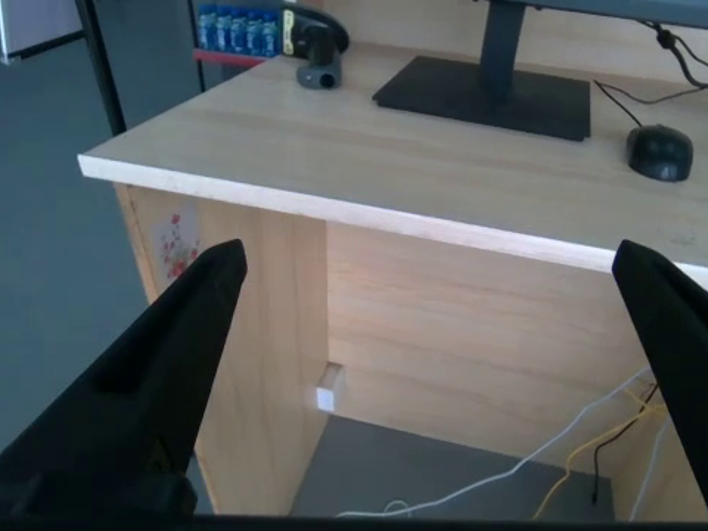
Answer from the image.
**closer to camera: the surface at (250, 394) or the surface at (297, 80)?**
surface at (297, 80)

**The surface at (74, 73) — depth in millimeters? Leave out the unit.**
2857

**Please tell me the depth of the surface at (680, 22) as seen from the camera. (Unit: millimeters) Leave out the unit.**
447

